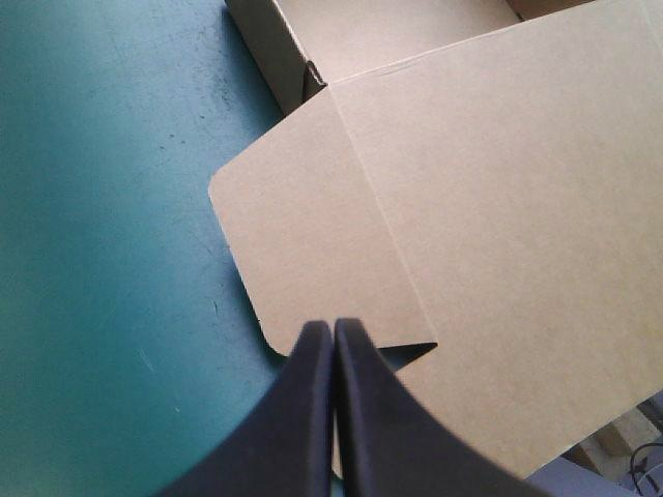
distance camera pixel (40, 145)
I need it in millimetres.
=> That's 399 millimetres.
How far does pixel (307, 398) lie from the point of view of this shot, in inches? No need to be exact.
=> Approximately 3 inches.
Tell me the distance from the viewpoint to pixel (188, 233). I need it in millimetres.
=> The camera is 383 millimetres from pixel (188, 233).
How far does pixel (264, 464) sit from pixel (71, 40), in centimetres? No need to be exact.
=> About 47 centimetres apart.
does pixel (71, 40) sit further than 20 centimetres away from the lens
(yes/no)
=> yes
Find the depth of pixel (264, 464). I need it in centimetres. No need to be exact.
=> Roughly 7 centimetres.
